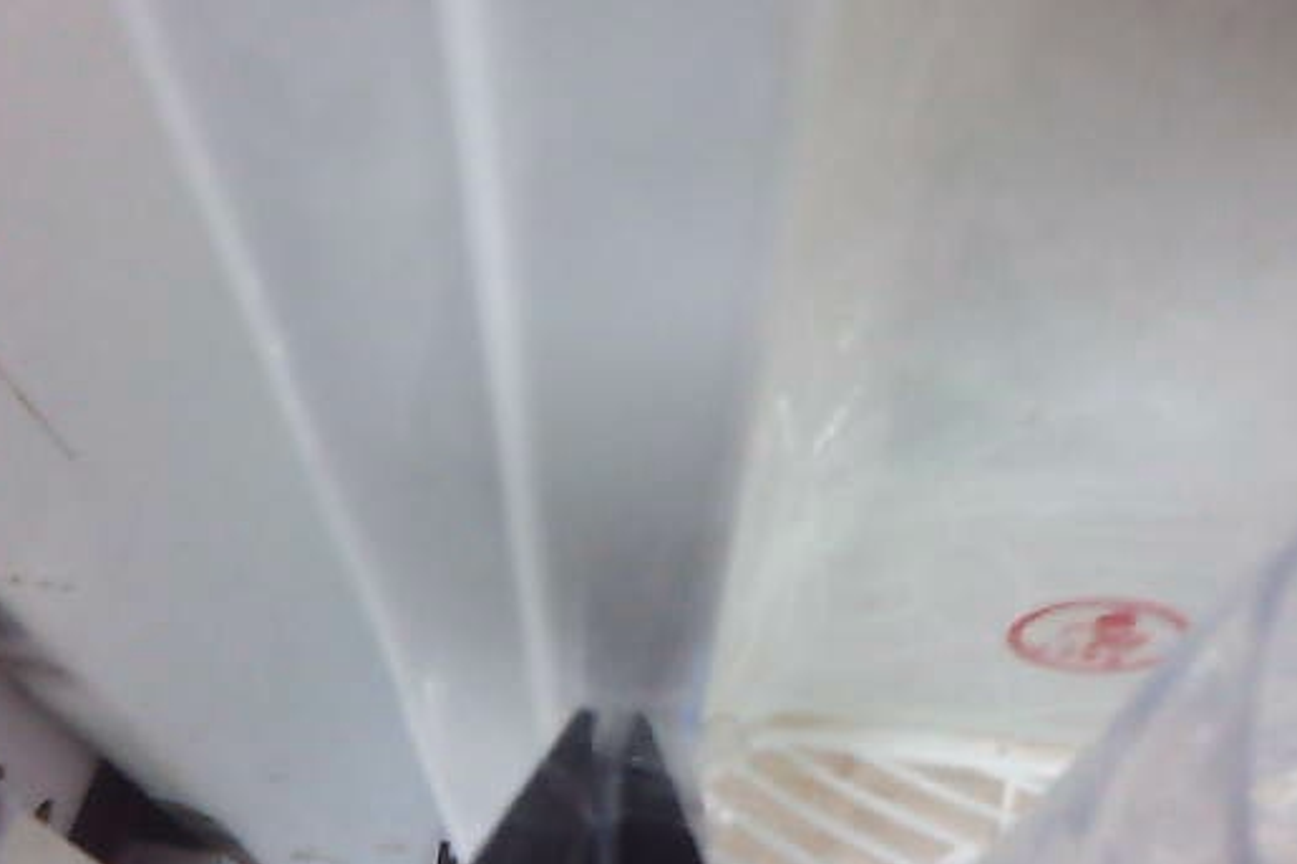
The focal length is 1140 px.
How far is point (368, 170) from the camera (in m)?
0.117
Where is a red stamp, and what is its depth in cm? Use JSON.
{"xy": [1096, 633], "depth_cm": 17.0}
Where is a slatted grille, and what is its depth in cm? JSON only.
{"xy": [895, 794], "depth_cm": 20.4}
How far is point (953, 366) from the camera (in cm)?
12.5
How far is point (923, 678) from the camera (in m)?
0.189
